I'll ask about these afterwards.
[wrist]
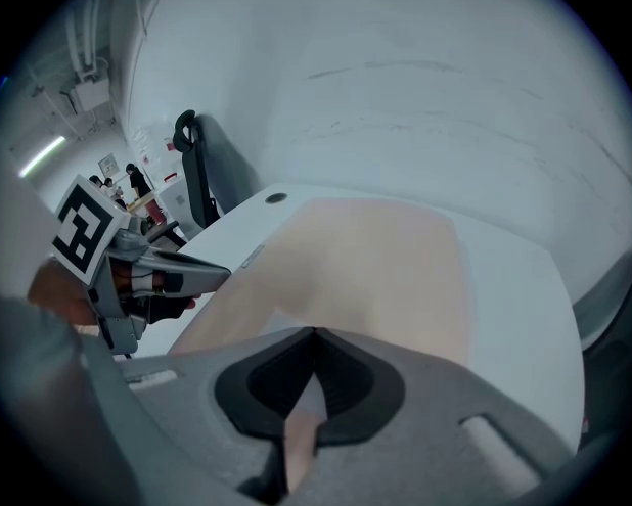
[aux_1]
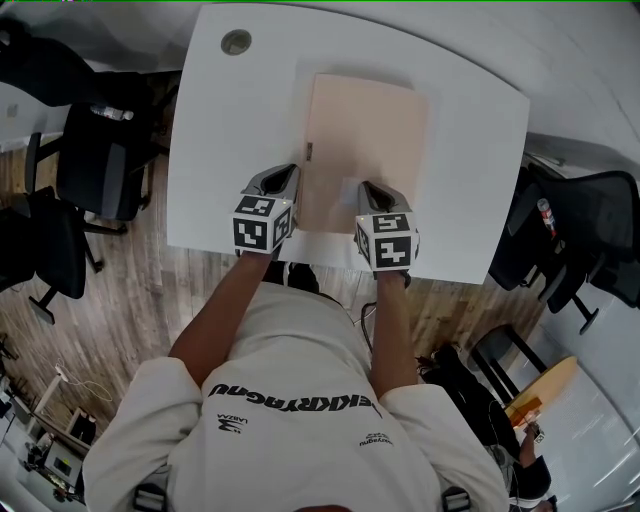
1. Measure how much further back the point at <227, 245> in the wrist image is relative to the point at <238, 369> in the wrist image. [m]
0.272
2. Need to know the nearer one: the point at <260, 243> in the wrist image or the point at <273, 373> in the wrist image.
point at <273, 373> in the wrist image
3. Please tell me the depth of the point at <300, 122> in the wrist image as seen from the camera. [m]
0.357
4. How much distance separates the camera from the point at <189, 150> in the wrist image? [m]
0.503
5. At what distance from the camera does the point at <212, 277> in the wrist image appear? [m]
0.158
